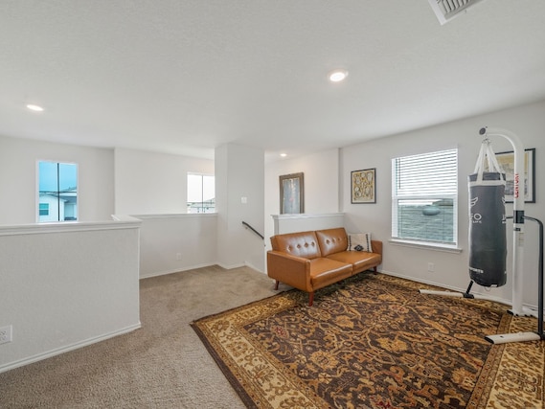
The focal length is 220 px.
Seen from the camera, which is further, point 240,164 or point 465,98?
point 240,164

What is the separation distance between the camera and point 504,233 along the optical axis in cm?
233

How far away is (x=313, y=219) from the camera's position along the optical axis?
14.4ft

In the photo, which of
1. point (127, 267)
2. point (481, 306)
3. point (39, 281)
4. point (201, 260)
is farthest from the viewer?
point (201, 260)

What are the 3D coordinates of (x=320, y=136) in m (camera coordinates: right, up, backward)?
(0.88, 1.23, -4.07)

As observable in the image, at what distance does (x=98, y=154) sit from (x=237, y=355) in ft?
17.2

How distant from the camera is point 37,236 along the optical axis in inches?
74.5

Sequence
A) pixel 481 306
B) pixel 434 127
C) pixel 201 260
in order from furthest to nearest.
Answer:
1. pixel 201 260
2. pixel 434 127
3. pixel 481 306

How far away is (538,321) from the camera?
82.9 inches

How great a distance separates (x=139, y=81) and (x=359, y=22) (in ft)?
6.59

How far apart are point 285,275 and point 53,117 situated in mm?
3913

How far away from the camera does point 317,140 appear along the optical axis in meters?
4.31

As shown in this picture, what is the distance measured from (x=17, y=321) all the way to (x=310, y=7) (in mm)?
3147

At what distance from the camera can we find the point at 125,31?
1557 mm

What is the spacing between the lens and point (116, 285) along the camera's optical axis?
7.37 feet

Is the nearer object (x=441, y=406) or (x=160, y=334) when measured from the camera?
(x=441, y=406)

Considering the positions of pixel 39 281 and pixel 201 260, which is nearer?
pixel 39 281

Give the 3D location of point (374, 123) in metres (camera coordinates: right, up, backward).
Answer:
(1.53, 1.22, -3.36)

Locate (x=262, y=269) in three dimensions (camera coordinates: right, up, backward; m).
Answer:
(-0.18, -1.33, -4.59)

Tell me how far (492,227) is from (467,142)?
4.90 ft

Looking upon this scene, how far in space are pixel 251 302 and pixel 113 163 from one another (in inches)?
178

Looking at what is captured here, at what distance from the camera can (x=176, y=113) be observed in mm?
2990

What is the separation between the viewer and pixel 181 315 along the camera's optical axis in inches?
103
